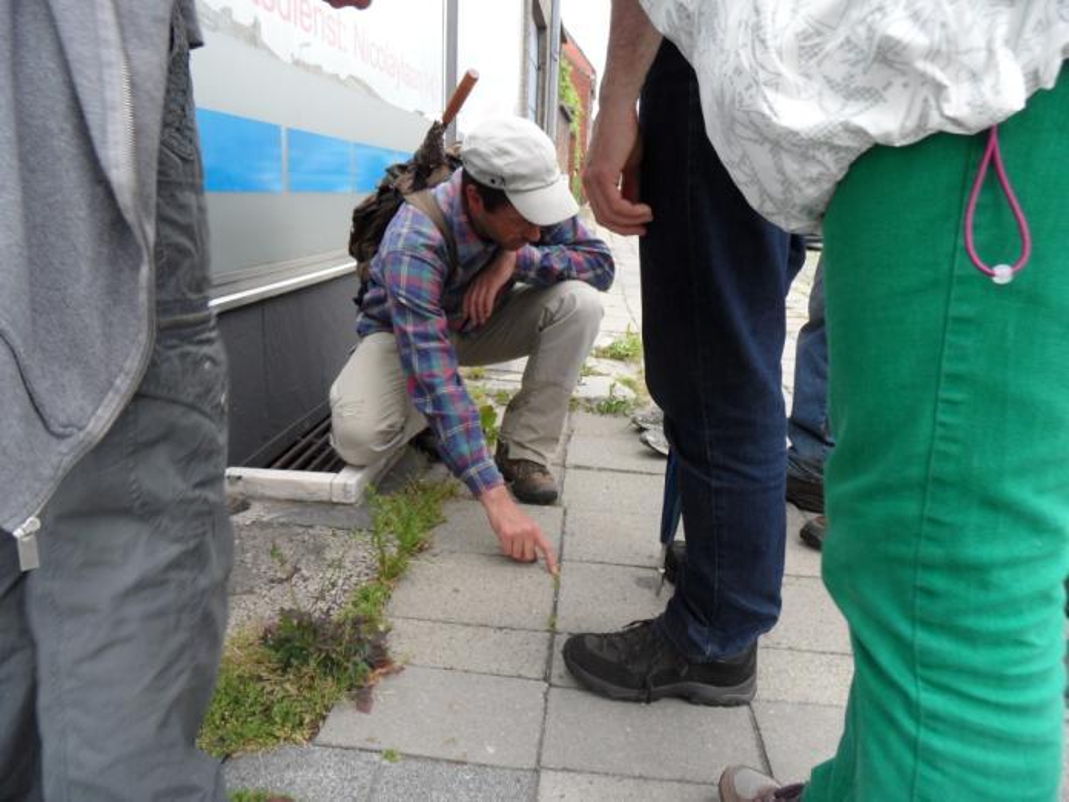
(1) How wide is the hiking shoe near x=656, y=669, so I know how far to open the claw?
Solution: ~0.4 feet
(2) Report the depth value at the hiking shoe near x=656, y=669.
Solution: ~6.1 feet
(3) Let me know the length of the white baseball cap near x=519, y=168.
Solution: ~0.8 feet
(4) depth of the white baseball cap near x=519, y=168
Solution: ~7.7 feet
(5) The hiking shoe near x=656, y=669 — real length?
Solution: ~0.9 feet
